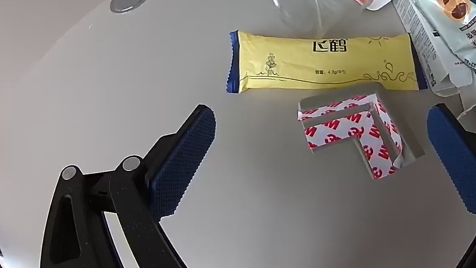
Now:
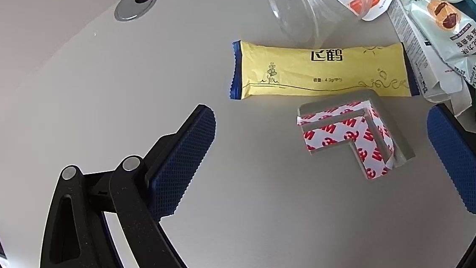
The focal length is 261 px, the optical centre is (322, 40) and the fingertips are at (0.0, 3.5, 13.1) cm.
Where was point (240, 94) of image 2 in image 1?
[237, 87]
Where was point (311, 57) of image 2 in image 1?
[313, 47]
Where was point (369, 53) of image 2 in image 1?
[375, 44]
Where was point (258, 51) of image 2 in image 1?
[256, 42]
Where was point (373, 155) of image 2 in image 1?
[379, 153]
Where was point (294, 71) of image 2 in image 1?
[295, 62]
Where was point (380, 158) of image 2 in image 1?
[386, 156]
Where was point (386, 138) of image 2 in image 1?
[393, 134]
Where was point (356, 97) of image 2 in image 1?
[361, 90]
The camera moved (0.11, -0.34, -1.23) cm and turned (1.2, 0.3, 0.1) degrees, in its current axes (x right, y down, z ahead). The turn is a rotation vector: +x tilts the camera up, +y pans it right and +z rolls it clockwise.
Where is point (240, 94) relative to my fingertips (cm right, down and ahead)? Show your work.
Same point in image 1: (237, 87)
Lens distortion: small
Corrected for the turn = (237, 87) rotated by (-1.2, -0.3, -0.1) degrees = (235, 93)
Parallax in x = 235 - 240 = -5 px, too small to triangulate
Depth: about 18.7 cm
Right of the camera: about -6.2 cm
Down from the camera: about 4.0 cm
Offset = (right, down, depth) - fingertips = (-6.2, 4.0, 18.7) - (0.0, 3.5, 13.1) = (-6.2, 0.5, 5.6) cm
Is that point where the fingertips would close? no
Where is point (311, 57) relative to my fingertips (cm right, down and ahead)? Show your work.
Same point in image 1: (313, 47)
Lens distortion: small
Corrected for the turn = (313, 47) rotated by (-1.2, -0.3, -0.1) degrees = (312, 52)
Parallax in y = 52 - 57 = -5 px, too small to triangulate
Depth: about 19.0 cm
Right of the camera = (x - centre x) * depth / focal length = (311 - 322) * 19.0 / 261 = -0.8 cm
Down from the camera = (y - centre y) * depth / focal length = (57 - 40) * 19.0 / 261 = 1.2 cm
Offset = (right, down, depth) - fingertips = (-0.8, 1.2, 19.0) - (0.0, 3.5, 13.1) = (-0.8, -2.3, 5.9) cm
Is that point where the fingertips would close? no
